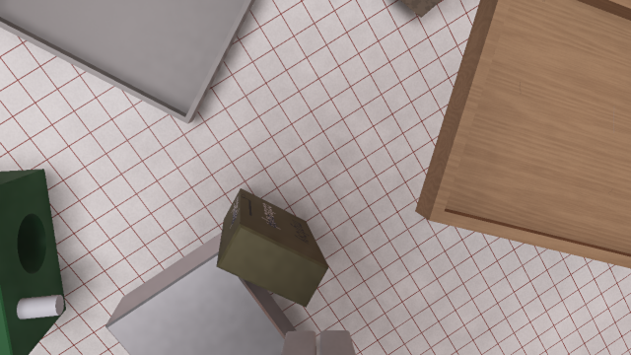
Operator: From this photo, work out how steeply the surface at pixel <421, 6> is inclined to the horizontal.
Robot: 64°
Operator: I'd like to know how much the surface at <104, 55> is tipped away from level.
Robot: 0°
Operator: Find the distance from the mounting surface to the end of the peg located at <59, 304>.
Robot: 1.2 cm
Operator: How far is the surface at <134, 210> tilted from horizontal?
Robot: 0°
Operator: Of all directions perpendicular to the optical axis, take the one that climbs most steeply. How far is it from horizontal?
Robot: 14°
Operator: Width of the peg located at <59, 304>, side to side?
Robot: 0.7 cm
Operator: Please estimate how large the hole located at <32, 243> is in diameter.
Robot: 2.2 cm
